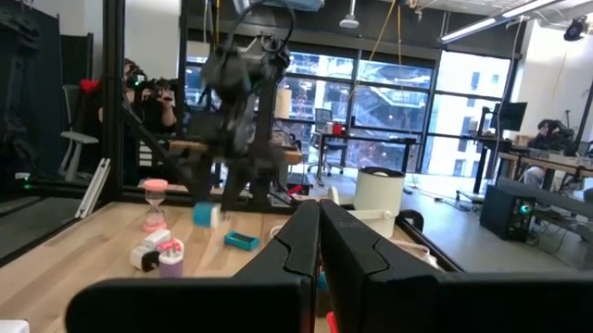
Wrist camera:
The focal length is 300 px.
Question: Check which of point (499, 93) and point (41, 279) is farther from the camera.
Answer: point (499, 93)

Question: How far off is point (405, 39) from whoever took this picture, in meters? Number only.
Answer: 4.45

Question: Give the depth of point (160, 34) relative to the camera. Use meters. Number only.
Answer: 2.68

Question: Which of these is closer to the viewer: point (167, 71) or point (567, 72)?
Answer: point (167, 71)

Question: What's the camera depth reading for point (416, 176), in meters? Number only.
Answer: 4.78

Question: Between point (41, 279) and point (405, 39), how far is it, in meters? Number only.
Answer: 4.92

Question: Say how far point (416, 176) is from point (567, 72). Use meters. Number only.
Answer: 2.59

